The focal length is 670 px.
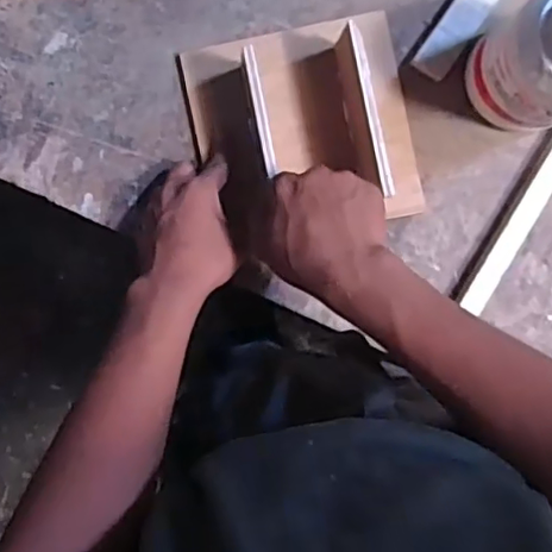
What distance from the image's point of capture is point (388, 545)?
0.30 m

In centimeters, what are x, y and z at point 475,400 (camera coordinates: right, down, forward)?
(10.7, 6.6, 39.5)

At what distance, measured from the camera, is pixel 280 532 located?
30.6 centimetres

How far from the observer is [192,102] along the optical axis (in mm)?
602

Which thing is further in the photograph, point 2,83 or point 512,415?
point 2,83

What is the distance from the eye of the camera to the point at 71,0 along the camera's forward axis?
590 millimetres

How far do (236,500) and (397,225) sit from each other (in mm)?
355

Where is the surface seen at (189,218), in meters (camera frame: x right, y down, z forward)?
(-0.069, -0.046, 0.529)

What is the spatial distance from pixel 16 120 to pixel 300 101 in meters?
0.27

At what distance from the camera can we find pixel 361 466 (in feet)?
1.19

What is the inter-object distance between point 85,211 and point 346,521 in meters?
0.40

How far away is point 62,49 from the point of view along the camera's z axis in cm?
59.6

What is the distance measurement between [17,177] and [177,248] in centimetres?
20.2

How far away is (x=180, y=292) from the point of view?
49.7cm

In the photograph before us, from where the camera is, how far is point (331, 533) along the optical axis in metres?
0.31

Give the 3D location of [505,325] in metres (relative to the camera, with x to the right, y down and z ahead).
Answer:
(0.198, 0.041, 0.632)

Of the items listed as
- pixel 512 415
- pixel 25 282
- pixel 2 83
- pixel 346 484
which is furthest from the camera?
pixel 25 282

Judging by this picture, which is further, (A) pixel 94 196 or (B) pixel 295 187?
(A) pixel 94 196

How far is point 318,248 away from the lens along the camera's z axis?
0.47 meters

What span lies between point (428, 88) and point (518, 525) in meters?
0.41

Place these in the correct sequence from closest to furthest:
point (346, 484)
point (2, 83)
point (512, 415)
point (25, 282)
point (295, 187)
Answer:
point (346, 484) < point (512, 415) < point (295, 187) < point (2, 83) < point (25, 282)

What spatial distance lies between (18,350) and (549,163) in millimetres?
1204

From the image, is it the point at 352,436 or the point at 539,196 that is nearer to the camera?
the point at 352,436
